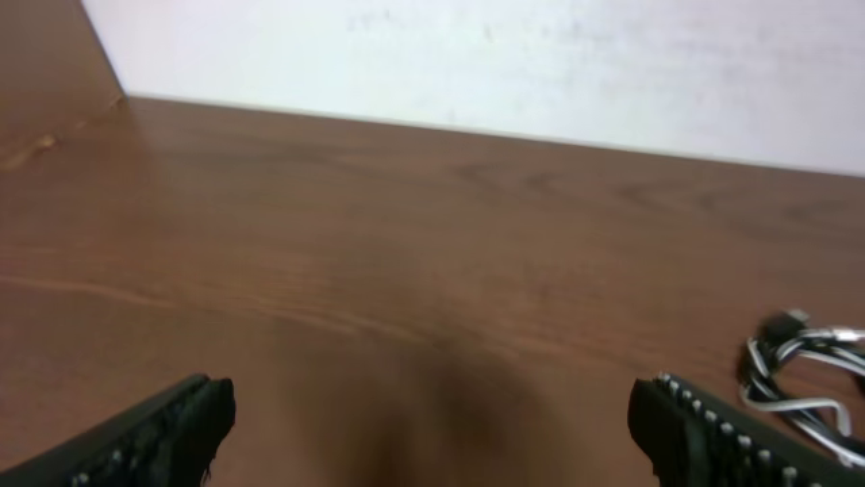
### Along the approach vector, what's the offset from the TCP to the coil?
Approx. 20.8 cm.

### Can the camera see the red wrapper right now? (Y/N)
N

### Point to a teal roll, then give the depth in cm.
I don't see the teal roll anywhere in the frame.

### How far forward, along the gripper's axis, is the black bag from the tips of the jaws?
No black bag in view, so I can't say.

